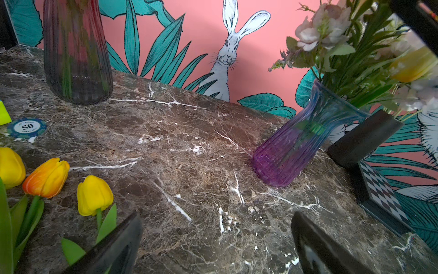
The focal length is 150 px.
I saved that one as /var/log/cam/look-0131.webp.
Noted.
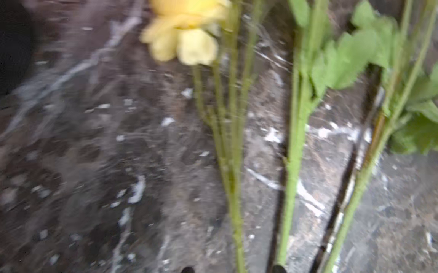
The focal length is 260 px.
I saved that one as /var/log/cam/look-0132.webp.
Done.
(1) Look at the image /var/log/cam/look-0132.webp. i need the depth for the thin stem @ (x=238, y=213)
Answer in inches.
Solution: Roughly 8.1 in from the viewpoint.
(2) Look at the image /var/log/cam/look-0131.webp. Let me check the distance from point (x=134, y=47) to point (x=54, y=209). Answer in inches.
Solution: Around 15.8 in.
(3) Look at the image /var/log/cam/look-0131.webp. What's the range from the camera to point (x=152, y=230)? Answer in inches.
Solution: Roughly 8.4 in.
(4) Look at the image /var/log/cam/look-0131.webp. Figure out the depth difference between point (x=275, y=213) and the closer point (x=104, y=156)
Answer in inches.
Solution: by 2.5 in
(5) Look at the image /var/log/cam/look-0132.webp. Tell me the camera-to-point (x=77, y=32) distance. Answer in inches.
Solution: About 9.0 in from the camera.
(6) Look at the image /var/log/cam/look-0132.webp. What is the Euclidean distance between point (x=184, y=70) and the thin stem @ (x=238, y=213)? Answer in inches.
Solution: Looks like 4.8 in.
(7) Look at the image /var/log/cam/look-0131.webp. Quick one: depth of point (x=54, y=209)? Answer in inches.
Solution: I'd estimate 7.4 in.
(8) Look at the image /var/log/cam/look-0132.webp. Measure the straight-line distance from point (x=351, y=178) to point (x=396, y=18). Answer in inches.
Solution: Best guess: 5.6 in.
